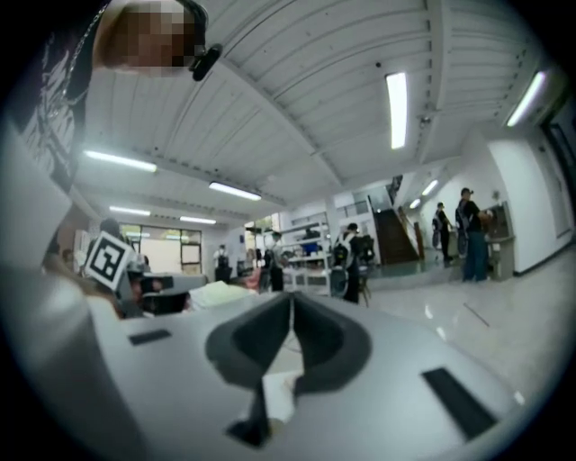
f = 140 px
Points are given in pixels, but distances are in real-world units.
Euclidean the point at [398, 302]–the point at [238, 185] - 14 ft
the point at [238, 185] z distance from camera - 10 ft
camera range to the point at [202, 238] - 19 ft
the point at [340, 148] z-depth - 7 ft
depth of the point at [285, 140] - 7 ft
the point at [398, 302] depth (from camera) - 6 ft
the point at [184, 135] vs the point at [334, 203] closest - The point at [184, 135]
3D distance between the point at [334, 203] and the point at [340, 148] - 5 ft
